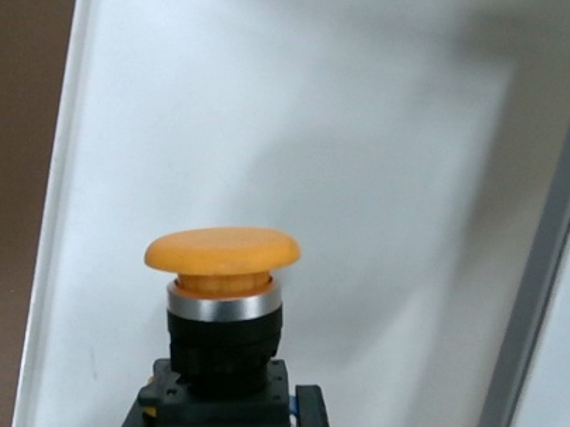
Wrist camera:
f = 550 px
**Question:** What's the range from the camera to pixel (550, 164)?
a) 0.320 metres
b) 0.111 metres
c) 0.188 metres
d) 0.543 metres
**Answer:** c)

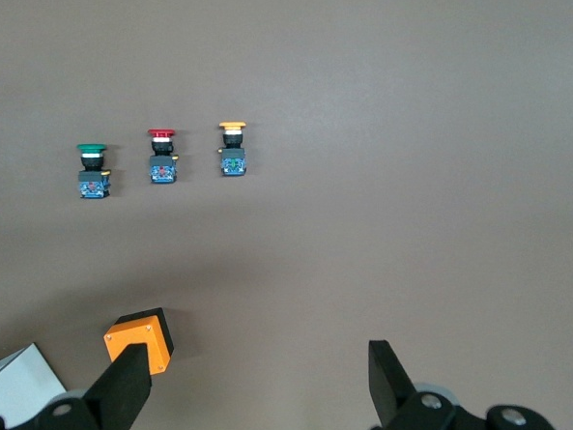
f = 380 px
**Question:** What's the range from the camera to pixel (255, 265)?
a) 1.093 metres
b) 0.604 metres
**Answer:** b)

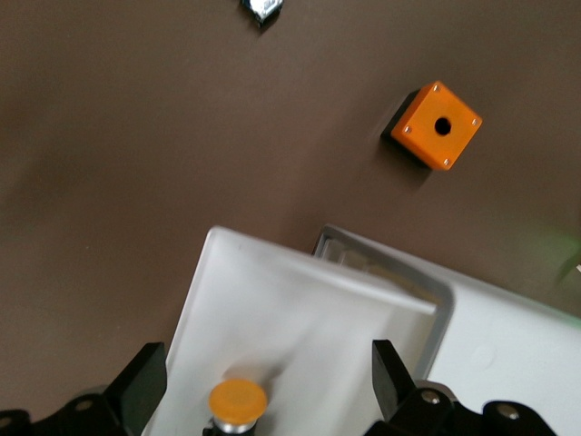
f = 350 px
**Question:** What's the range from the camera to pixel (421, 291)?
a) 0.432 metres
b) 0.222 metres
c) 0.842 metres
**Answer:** b)

